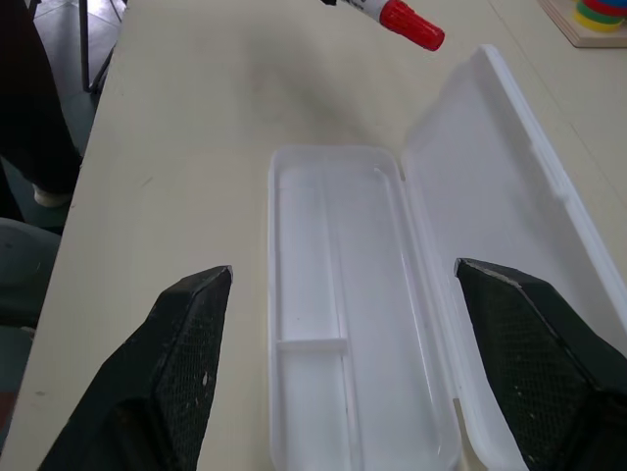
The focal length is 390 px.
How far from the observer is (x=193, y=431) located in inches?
2.79

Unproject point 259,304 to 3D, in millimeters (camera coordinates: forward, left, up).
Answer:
(227, 29, -40)

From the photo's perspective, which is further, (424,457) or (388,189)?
(388,189)

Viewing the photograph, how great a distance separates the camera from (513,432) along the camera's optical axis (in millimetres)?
75

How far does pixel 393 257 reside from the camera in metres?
0.248

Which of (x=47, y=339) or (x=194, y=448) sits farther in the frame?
(x=47, y=339)

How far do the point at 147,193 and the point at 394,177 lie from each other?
0.175 meters

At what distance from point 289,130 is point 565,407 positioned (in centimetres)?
27.5

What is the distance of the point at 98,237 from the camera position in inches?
9.57

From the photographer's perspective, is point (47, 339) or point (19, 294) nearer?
point (47, 339)

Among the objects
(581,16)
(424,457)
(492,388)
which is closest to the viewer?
(492,388)

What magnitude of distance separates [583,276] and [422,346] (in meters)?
0.100

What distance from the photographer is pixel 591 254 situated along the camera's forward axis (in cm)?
13.8

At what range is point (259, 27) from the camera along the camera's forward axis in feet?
1.240

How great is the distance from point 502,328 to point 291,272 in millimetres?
166

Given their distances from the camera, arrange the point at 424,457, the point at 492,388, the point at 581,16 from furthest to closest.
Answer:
the point at 581,16 > the point at 424,457 > the point at 492,388

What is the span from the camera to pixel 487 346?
0.282 feet

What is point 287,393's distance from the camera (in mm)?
200

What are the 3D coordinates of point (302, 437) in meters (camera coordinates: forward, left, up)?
(0.191, 0.003, -0.100)

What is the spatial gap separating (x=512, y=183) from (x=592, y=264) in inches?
2.06

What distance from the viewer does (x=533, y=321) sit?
0.225ft

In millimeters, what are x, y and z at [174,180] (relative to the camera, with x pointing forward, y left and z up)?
(271, 95, 40)

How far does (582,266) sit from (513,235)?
36 millimetres
